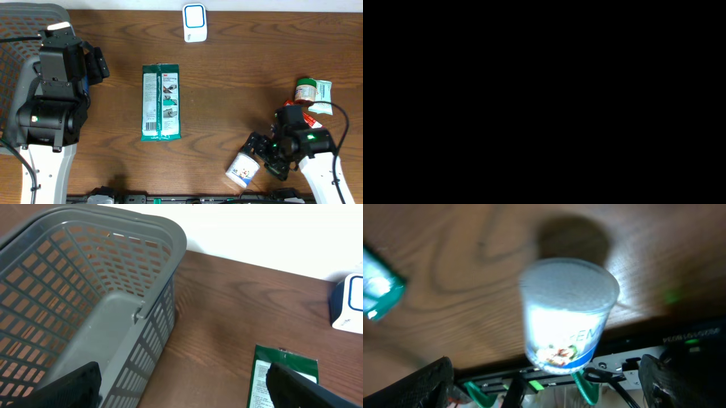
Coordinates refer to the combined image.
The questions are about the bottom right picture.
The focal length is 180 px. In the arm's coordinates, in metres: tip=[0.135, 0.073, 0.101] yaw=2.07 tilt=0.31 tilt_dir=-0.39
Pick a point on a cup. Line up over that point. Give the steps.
Cup: pixel (565, 311)
Where the gripper would land: (557, 320)
Error right in the image ≈ 0.004 m
Error up in the image ≈ 0.007 m
Image right, in the arm's axes = (cos(yaw), sin(yaw)) = (cos(2.07), sin(2.07)) = (-0.479, 0.878)
Image up, in the arm's axes = (-sin(yaw), cos(yaw)) = (-0.878, -0.479)
Move = error right · image right + error up · image up = 0.004 · (-0.479, 0.878) + 0.007 · (-0.878, -0.479) = (-0.008, 0.000) m
Goal = tip + move = (0.135, 0.073) + (-0.008, 0.000) = (0.127, 0.073) m
Distance to move = √((-0.008)² + 0.000²) = 0.008 m
Lined up already (within 0.02 m)? 0.008 < 0.02, so yes
